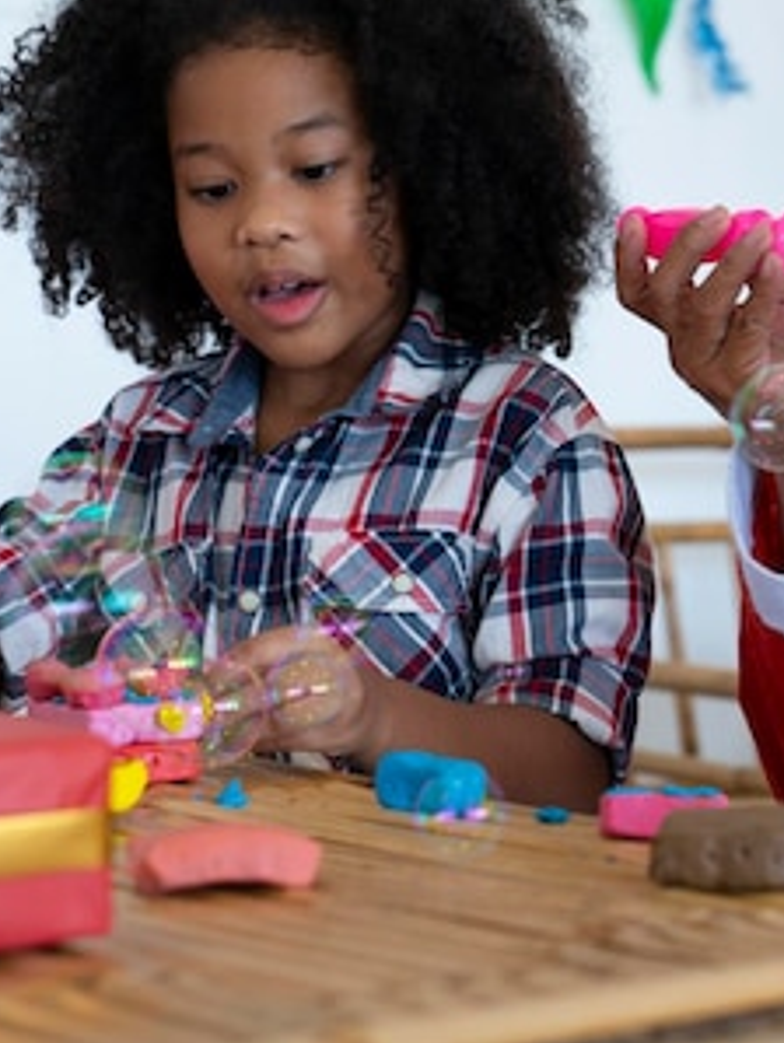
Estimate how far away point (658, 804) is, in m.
1.105
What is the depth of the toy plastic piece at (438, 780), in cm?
117.7
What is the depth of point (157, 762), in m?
1.294
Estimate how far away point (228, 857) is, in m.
0.995
